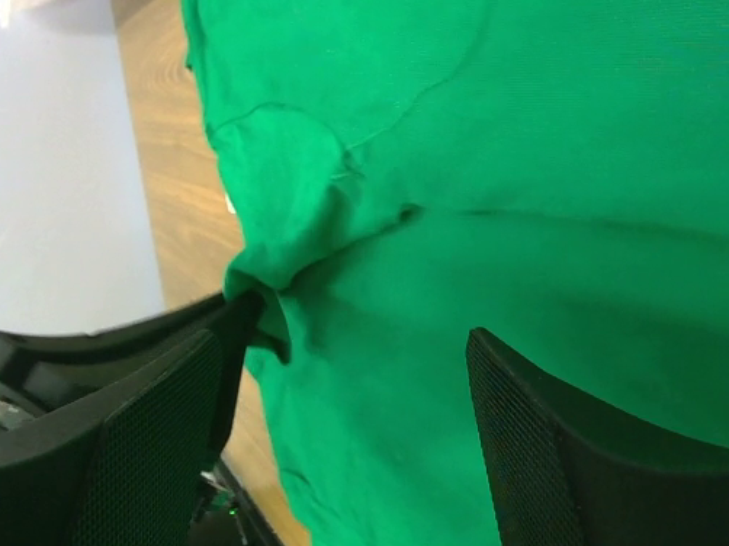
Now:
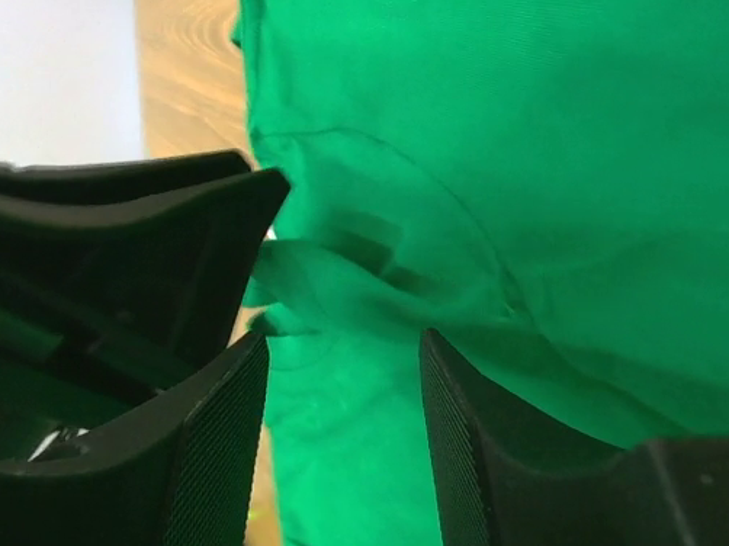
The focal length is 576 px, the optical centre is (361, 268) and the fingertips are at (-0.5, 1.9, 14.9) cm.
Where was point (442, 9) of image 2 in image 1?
[298, 1]
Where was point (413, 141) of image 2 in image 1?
[298, 96]
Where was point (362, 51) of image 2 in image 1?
[264, 46]
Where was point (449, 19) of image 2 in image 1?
[303, 7]
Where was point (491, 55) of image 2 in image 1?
[326, 22]
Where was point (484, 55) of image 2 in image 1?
[323, 23]
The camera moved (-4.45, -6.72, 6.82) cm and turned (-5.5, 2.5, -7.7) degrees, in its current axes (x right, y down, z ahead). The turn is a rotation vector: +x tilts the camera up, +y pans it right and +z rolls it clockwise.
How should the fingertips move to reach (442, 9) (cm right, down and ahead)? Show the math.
Same point in image 1: (298, 1)
Lens distortion: small
With the camera's turn undone = (298, 1) rotated by (5.5, -2.5, 7.7) degrees = (311, -79)
Disparity in x = 311 - 442 = -131 px
Pixels from centre = 311 - 361 = -50 px
Depth = (focal length * move right - pixels from centre * move ahead) / disparity = (576 * (-4.45) - (-50) * 6.82) / (-131) = (-2563.2 - (-341)) / (-131) = -2222.2 / (-131) = 17.0 cm
Right of the camera = (x - centre x) * depth / focal length = (442 - 361) * 17.0 / 576 = 2.4 cm
Down from the camera = (y - centre y) * depth / focal length = (9 - 268) * 17.0 / 576 = -7.6 cm
Offset = (right, down, depth) - fingertips = (2.4, -7.6, 17.0) - (-0.5, 1.9, 14.9) = (2.9, -9.5, 2.1) cm
Would closing now pinch that exact spot? no
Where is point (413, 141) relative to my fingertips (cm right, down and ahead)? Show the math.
Same point in image 1: (298, 96)
Lens distortion: small
With the camera's turn undone = (298, 96) rotated by (5.5, -2.5, 7.7) degrees = (298, 24)
Disparity in y = 24 - 141 = -117 px
Pixels from centre = 24 - 268 = -244 px
Depth = (focal length * move down - pixels from centre * move ahead) / disparity = (576 * (-6.72) - (-244) * 6.82) / (-117) = (-3870.72 - (-1664.08)) / (-117) = -2206.64 / (-117) = 18.9 cm
Right of the camera = (x - centre x) * depth / focal length = (413 - 361) * 18.9 / 576 = 1.7 cm
Down from the camera = (y - centre y) * depth / focal length = (141 - 268) * 18.9 / 576 = -4.2 cm
Offset = (right, down, depth) - fingertips = (1.7, -4.2, 18.9) - (-0.5, 1.9, 14.9) = (2.2, -6.1, 4.0) cm
Would closing now pinch that exact spot? no
